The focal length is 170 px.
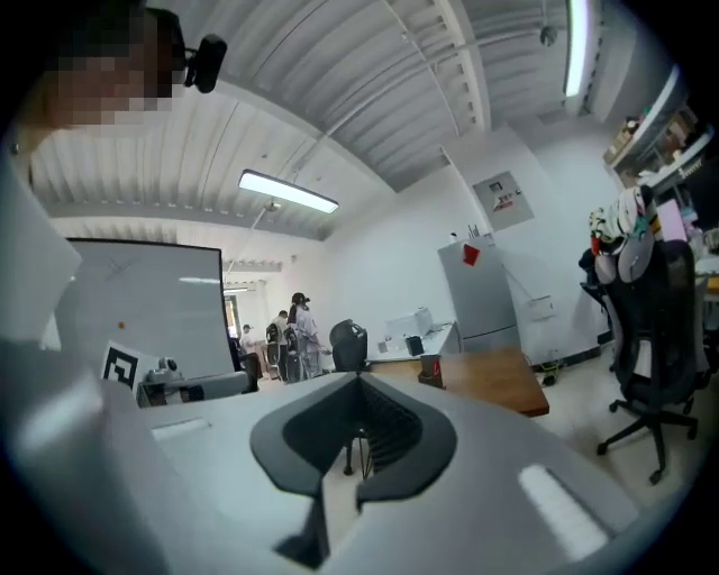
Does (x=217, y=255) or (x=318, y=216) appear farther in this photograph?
(x=318, y=216)

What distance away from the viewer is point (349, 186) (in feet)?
7.23

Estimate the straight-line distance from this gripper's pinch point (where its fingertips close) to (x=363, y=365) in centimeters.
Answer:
130.1

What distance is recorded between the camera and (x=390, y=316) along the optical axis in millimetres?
2409

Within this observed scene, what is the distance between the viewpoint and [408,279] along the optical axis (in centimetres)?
224.4

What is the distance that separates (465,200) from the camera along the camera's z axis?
1.76m

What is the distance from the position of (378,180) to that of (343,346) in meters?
2.04

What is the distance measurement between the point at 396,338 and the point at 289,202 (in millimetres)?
2296

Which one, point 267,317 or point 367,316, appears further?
point 267,317

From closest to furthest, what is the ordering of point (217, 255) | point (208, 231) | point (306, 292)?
point (217, 255) → point (208, 231) → point (306, 292)

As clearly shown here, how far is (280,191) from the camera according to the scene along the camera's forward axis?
58.10 inches

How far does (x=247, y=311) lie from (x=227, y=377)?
15.534 ft

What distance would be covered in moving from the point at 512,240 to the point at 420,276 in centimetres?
115.3

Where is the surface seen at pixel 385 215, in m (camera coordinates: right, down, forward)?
(0.369, -1.105, 2.424)

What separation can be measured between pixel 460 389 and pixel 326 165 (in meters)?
2.38

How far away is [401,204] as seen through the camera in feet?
7.45

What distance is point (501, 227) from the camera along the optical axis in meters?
1.42

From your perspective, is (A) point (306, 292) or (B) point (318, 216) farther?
(A) point (306, 292)

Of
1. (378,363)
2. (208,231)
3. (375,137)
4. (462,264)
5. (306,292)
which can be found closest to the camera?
(378,363)

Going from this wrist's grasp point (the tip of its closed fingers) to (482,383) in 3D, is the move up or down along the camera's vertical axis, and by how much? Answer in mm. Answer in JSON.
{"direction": "down", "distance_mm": 331}

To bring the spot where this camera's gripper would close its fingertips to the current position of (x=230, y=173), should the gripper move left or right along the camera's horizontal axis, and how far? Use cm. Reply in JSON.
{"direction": "left", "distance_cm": 142.8}

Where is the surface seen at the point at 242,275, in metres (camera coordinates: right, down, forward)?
(-2.946, -0.310, 3.680)

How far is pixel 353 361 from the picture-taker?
1.15 m

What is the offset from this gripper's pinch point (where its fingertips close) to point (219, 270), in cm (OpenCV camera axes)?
(-83.9, -16.2, 73.0)

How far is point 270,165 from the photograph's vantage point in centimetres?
149.4

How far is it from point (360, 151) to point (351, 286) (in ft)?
6.47

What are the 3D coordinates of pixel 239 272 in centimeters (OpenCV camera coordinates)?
(-271.3, -35.6, 330.6)
